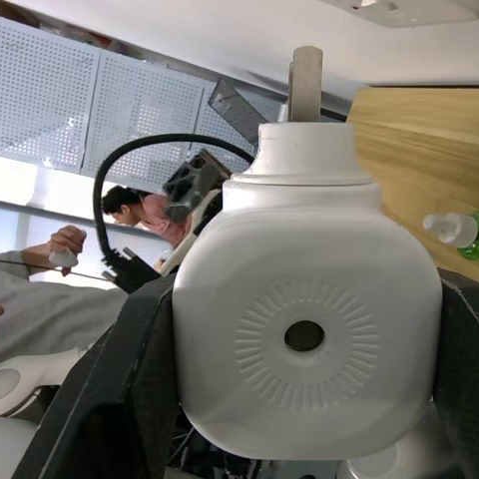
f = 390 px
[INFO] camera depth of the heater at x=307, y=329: 8 cm.
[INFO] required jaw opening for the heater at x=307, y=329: 6 cm.
